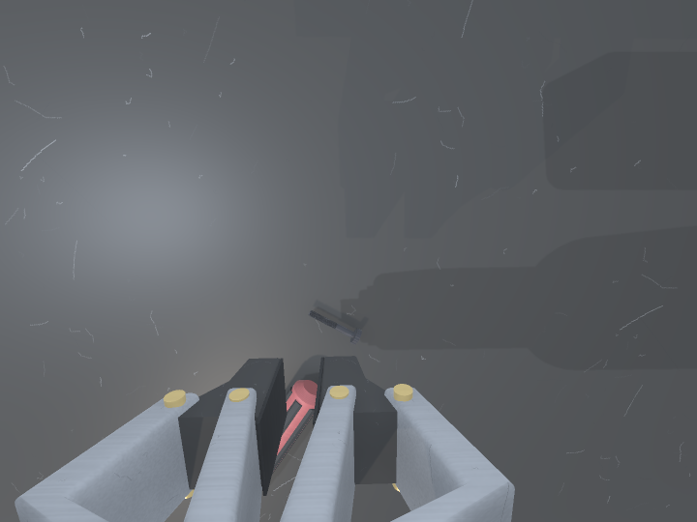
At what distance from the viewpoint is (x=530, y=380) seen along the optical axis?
15.2 cm

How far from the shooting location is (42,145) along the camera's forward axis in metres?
0.128

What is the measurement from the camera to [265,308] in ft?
0.472

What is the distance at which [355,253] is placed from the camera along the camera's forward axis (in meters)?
0.138

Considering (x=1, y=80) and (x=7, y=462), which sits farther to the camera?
(x=7, y=462)

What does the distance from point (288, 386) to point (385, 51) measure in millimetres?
151

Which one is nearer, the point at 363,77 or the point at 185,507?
the point at 363,77

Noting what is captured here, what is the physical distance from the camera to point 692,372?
15.0 centimetres

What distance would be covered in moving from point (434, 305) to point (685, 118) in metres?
0.123

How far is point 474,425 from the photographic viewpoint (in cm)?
15.8

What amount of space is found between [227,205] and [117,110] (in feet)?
0.179

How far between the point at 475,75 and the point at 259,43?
0.083 m

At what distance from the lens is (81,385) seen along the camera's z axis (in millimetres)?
154

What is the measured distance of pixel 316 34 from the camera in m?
0.118

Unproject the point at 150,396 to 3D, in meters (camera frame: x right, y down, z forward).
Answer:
(-0.098, 0.067, 0.155)

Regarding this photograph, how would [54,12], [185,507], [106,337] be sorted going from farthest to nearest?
1. [185,507]
2. [106,337]
3. [54,12]

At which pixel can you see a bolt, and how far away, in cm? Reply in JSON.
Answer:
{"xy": [338, 327], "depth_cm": 14.1}

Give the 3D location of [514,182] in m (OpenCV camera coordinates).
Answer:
(0.069, -0.033, 0.130)
